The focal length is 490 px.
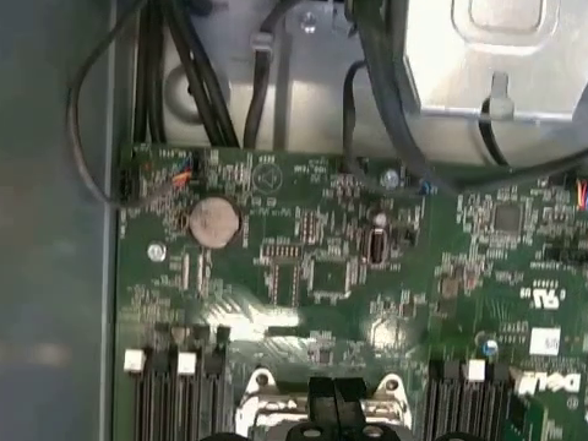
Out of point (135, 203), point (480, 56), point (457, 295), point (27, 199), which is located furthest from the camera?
point (457, 295)

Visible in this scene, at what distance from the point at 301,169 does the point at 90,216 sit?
0.275 ft

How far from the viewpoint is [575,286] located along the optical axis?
0.209m

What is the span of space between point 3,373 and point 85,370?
58 mm

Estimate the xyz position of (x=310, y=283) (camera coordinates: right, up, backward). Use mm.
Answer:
(7, -27, -207)

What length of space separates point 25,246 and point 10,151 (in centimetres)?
2.8

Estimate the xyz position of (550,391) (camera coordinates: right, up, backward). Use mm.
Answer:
(115, -76, -214)

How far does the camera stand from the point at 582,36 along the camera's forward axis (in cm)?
11.7

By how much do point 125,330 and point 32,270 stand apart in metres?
0.072

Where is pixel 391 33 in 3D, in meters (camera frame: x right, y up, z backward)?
(0.026, 0.050, -0.129)

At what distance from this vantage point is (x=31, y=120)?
0.136 metres

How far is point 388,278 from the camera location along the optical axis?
0.207m

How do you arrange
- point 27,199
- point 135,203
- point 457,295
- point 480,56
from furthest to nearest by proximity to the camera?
point 457,295 > point 135,203 > point 27,199 > point 480,56

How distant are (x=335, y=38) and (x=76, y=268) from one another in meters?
0.140

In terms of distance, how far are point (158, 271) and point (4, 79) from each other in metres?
0.102

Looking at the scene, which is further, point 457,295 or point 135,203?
point 457,295

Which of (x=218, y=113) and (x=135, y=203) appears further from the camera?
(x=218, y=113)

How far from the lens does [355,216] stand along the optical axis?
8.04 inches

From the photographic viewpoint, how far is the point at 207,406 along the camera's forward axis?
20.9cm

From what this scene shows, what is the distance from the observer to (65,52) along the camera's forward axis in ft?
0.501

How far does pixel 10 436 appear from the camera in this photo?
0.136 m

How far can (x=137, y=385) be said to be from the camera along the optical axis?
8.09 inches
